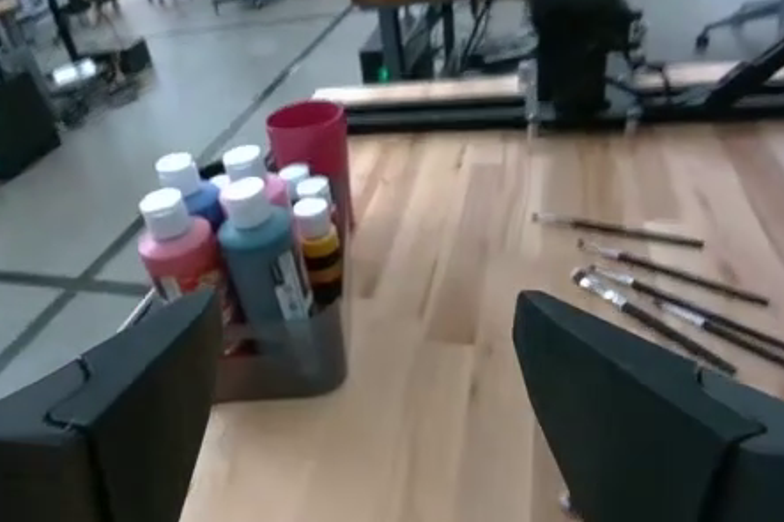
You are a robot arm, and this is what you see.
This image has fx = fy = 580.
Which way, and how far, should the hand shift sideways to be centered on the white cap @ (163, 209)? No need to be exact. Answer in a sentence.
The lateral shift required before the jaws line up with the white cap @ (163, 209) is 11 centimeters to the left.
Do I correct left or right to get aligned with the pink paint bottle @ (179, 250)? Answer in a sentence.
Measured against the claw, the pink paint bottle @ (179, 250) lies left.
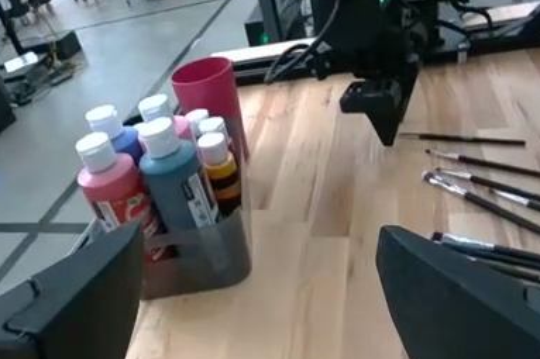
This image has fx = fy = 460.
Which way, and how far, should the hand shift sideways to be centered on the white cap @ (160, 140)? No need to be exact. Answer in a sentence.
The lateral shift required before the jaws line up with the white cap @ (160, 140) is 6 centimeters to the left.
Do I correct left or right to get aligned with the pink paint bottle @ (110, 179)? Answer in a sentence.
Measured against the claw, the pink paint bottle @ (110, 179) lies left.
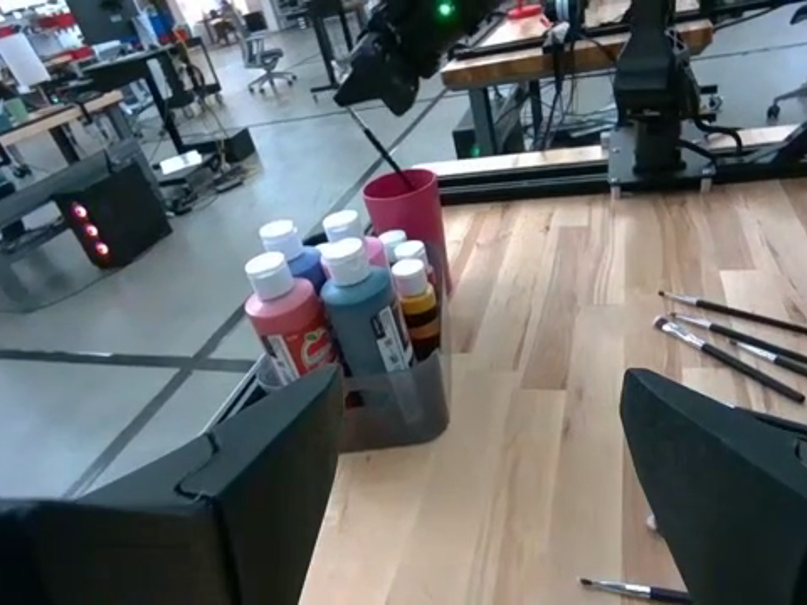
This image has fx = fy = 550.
Which way, and how far, should the hand shift sideways to be centered on the white cap @ (266, 269)? No need to be exact. Answer in a sentence.
The lateral shift required before the jaws line up with the white cap @ (266, 269) is 12 centimeters to the left.
Do I correct left or right to get aligned with the dark handle @ (710, 350)? Answer in a sentence.
Measured against the claw, the dark handle @ (710, 350) lies right.
